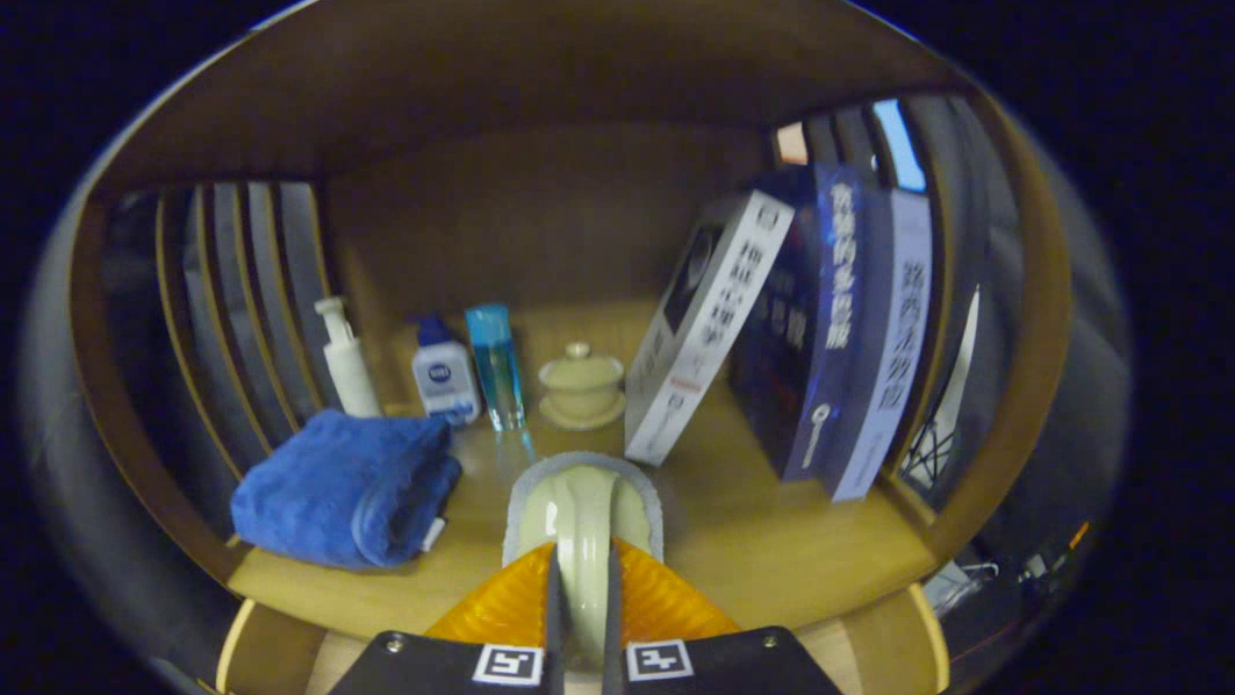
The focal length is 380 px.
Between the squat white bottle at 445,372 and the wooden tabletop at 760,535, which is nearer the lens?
wooden tabletop
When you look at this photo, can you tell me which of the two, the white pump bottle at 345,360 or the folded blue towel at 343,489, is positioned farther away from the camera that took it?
white pump bottle
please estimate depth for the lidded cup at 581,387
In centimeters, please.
34.1
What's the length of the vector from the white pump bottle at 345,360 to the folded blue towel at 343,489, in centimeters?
19.2
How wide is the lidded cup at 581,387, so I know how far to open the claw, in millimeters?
76
